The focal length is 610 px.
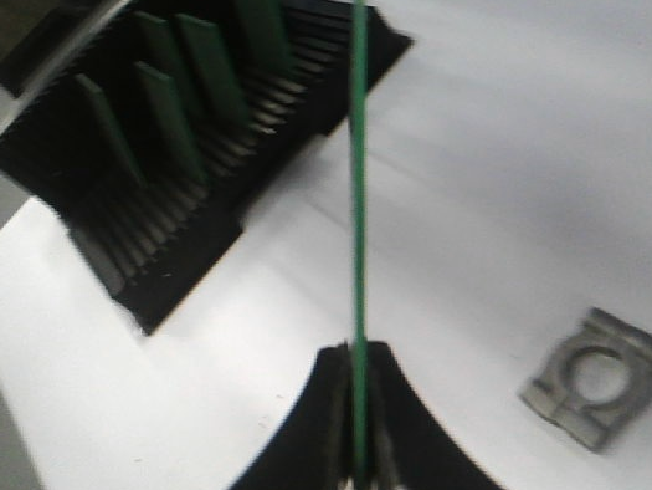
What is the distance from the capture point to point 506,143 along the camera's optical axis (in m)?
0.35

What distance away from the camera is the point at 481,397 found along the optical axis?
0.939 ft

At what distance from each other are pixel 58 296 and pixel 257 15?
0.865 feet

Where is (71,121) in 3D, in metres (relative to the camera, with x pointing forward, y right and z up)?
(0.478, -0.196, 0.095)

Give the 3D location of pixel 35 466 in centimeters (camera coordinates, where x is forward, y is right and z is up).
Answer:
(40.6, -18.6, -14.2)

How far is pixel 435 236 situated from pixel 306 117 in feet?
0.44

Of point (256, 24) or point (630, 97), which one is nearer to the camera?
point (630, 97)

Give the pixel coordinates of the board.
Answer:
(359, 162)

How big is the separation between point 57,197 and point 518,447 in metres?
0.40

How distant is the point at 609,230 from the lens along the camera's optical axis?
0.29 meters

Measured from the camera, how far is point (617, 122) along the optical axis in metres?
0.32

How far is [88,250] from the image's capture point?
44.6 cm

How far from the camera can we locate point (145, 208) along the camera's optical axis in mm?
434

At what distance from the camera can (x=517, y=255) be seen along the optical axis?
1.024 ft

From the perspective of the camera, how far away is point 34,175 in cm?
48.2

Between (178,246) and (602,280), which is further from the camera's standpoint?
(178,246)

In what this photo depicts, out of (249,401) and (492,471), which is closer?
(492,471)

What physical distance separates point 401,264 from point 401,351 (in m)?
0.05
